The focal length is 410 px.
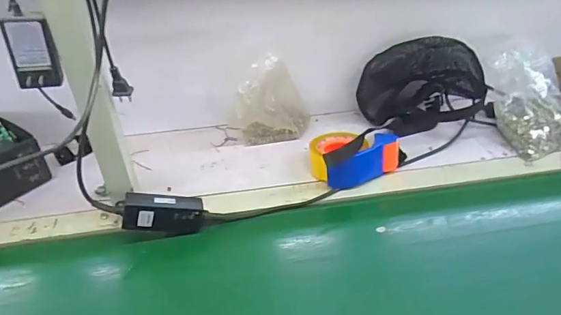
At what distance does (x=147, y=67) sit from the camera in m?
0.81

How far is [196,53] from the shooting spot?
0.85 m

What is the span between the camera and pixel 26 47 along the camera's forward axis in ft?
1.59

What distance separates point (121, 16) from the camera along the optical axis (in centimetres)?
74.1

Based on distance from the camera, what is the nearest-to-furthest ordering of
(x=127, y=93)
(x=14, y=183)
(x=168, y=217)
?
(x=127, y=93) < (x=168, y=217) < (x=14, y=183)

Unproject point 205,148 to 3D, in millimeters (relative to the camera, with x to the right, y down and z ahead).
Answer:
(-153, -19, 848)

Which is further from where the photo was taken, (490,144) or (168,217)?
(490,144)

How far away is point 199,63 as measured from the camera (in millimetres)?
859

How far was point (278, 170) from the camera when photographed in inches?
30.32

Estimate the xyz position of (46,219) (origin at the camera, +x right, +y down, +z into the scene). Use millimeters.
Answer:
(-387, 103, 683)

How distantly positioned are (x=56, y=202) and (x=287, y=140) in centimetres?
44.9

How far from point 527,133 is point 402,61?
0.27 metres

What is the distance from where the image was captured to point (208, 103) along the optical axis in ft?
2.95

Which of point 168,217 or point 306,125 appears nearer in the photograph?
point 168,217

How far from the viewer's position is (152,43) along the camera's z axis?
796 millimetres

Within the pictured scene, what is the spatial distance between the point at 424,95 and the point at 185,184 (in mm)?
575

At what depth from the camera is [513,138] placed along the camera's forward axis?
807mm

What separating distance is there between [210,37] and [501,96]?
61.6cm

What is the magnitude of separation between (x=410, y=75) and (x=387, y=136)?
7.13 inches

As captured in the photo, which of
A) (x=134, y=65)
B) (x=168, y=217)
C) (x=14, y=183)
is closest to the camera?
(x=168, y=217)

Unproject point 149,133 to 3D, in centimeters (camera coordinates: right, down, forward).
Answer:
(-28.1, -5.1, 88.9)

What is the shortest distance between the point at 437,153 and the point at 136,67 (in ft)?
2.00

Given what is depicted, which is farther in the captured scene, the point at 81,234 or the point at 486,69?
the point at 486,69
